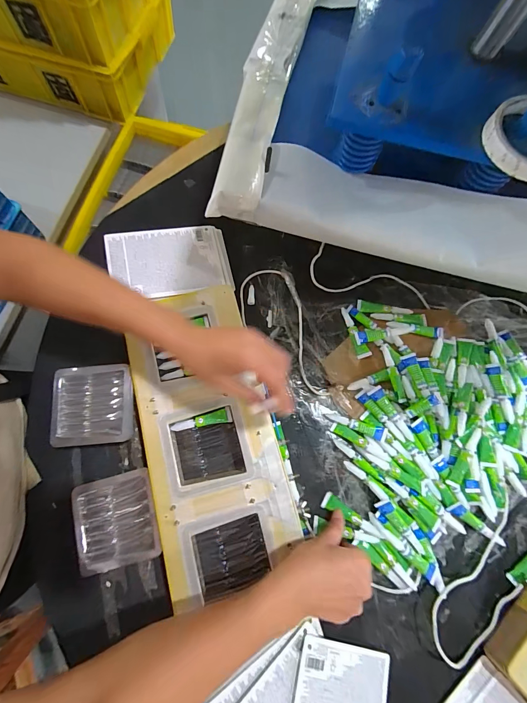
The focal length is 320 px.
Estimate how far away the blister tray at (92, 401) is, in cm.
44.1
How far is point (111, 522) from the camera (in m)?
0.406
